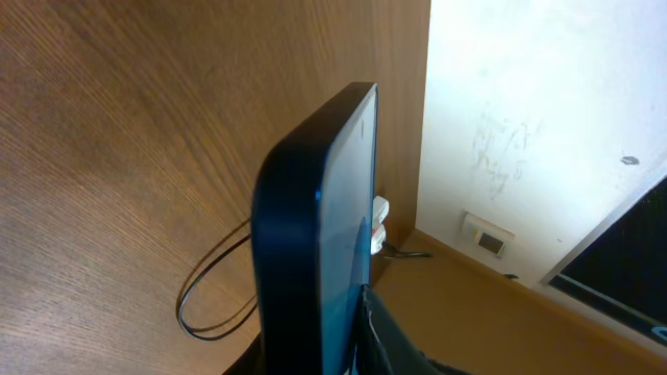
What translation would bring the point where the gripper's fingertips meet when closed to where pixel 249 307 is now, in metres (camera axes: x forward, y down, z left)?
(0.386, 0.137, 0.120)

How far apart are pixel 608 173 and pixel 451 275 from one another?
0.560 metres

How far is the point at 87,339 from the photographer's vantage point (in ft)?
0.935

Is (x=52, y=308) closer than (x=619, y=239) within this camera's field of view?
Yes

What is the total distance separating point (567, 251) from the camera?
72.9 cm

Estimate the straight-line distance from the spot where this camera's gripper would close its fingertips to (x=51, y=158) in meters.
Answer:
0.212

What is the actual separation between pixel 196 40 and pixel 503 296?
1.011 meters

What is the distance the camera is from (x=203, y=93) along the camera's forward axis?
10.62 inches

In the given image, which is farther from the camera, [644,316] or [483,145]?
[644,316]

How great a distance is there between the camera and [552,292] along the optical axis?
0.892 metres

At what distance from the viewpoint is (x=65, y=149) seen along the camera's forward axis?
0.688 feet

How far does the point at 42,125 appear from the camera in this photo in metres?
0.195

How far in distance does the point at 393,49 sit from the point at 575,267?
66.7 centimetres

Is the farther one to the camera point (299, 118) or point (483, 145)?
point (483, 145)

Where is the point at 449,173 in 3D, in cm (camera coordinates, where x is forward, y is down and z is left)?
(77.8, -3.4, -26.5)

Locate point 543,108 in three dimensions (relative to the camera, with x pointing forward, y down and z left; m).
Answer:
(0.517, -0.123, -0.323)

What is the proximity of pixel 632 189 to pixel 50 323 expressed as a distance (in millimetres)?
748

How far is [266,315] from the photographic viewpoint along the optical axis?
5.4 centimetres

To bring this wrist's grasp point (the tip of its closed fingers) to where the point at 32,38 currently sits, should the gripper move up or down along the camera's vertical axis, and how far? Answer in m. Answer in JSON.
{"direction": "up", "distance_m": 0.112}

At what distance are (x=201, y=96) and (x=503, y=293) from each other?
3.233 feet

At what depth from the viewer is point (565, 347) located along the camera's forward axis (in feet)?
2.882

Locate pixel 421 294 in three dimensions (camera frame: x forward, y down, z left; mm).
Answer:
(993, 312, -257)

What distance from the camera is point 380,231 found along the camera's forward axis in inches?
24.89

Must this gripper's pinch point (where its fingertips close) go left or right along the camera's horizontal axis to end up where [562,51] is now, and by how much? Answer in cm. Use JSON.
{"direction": "right", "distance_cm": 30.0}

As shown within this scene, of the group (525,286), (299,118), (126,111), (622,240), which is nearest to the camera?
(126,111)

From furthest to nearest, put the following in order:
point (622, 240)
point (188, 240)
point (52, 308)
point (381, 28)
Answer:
1. point (622, 240)
2. point (381, 28)
3. point (188, 240)
4. point (52, 308)

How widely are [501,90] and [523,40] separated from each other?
0.092 m
